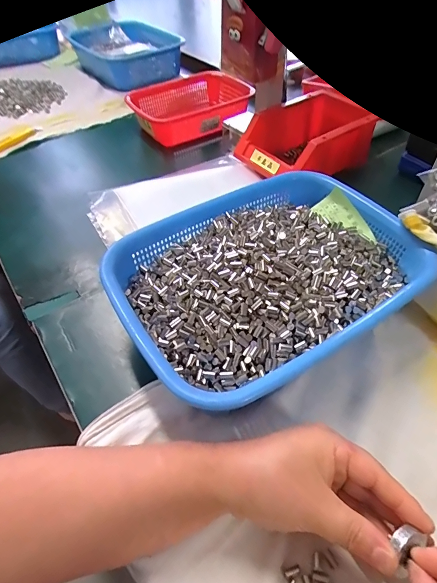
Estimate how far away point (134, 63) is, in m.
0.815
